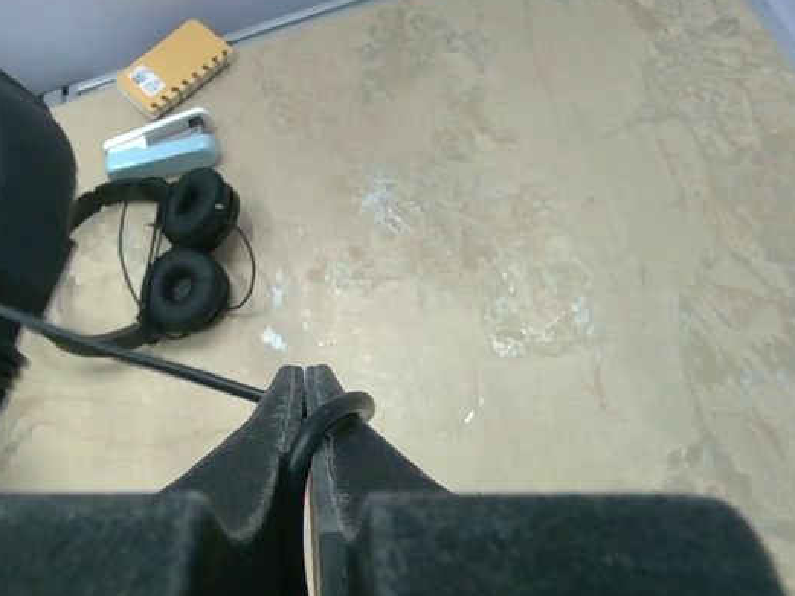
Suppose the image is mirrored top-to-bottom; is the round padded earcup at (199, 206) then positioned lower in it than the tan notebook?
No.
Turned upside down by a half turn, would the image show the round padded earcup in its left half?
No.
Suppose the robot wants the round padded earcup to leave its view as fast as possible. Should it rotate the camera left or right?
Right.
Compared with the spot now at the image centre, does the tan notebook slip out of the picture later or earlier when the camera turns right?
Earlier.
